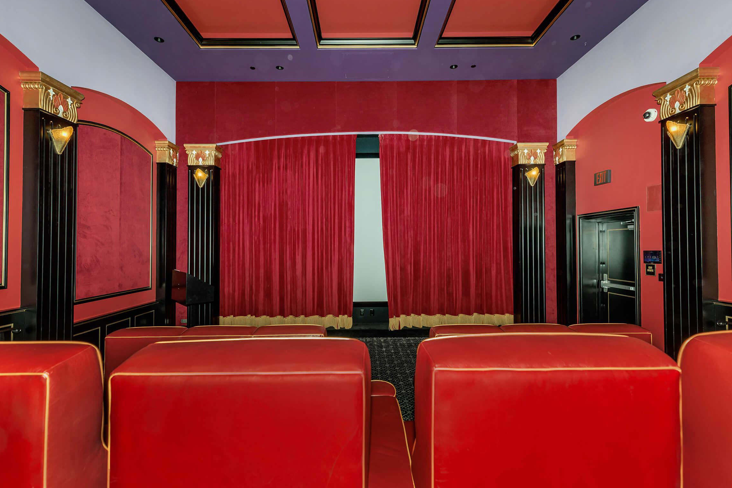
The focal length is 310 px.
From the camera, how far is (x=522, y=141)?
4770 millimetres

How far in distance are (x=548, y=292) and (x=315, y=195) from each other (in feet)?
12.7

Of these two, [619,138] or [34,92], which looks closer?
[34,92]

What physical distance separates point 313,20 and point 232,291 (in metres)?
3.85

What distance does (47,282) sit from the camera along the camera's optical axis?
289 centimetres

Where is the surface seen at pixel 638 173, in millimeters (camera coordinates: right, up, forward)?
(3088, 790, 3476)

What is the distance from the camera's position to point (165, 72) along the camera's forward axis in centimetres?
457

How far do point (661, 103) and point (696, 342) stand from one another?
3.44 m

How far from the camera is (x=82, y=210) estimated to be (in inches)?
134

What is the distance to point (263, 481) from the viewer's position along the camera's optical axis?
79cm

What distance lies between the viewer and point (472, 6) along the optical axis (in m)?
3.44

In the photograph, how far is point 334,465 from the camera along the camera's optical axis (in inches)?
31.0

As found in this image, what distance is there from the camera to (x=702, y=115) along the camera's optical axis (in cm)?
272

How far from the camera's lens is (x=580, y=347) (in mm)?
837

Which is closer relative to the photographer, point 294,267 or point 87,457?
point 87,457

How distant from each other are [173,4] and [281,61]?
4.09 ft

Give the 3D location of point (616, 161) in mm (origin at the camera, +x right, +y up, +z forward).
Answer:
(3075, 1001, 3773)

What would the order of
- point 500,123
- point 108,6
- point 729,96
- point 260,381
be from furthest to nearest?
point 500,123 > point 108,6 > point 729,96 > point 260,381

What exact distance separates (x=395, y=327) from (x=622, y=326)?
119 inches

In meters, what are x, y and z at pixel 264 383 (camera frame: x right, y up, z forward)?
(-0.25, -0.35, 0.77)

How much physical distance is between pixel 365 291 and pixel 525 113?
12.5ft

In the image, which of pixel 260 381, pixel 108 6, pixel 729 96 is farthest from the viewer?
pixel 108 6

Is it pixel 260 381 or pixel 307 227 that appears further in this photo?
pixel 307 227
